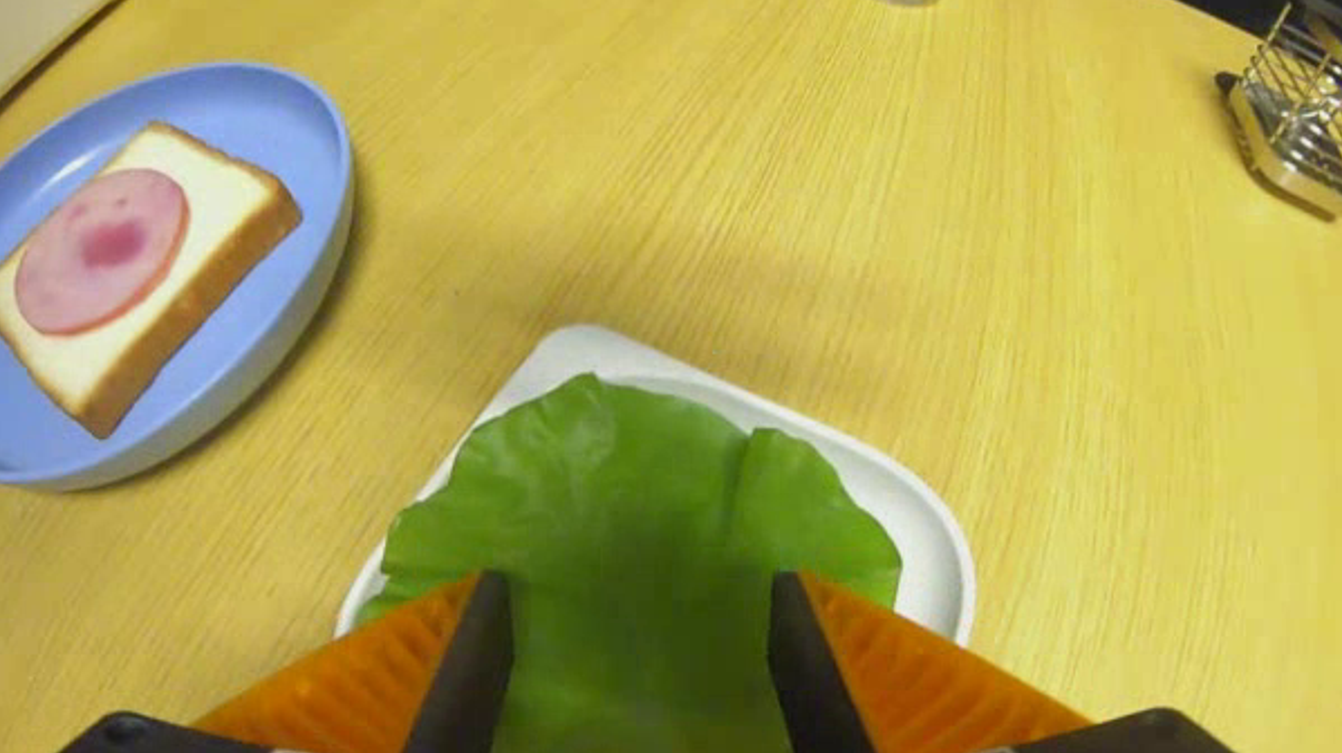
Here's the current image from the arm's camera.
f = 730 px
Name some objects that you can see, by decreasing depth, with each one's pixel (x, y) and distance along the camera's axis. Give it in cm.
- pink ham slice: [108, 245]; 20.0 cm
- white plate: [937, 583]; 17.2 cm

